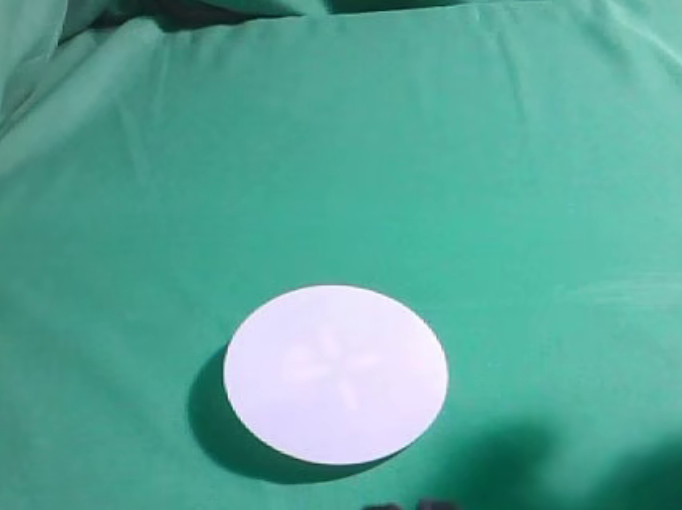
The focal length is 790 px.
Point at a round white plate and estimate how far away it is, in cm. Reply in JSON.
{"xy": [336, 374], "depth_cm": 42.0}
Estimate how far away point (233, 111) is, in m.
0.60
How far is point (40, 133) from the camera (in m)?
0.58
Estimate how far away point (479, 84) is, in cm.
60.9
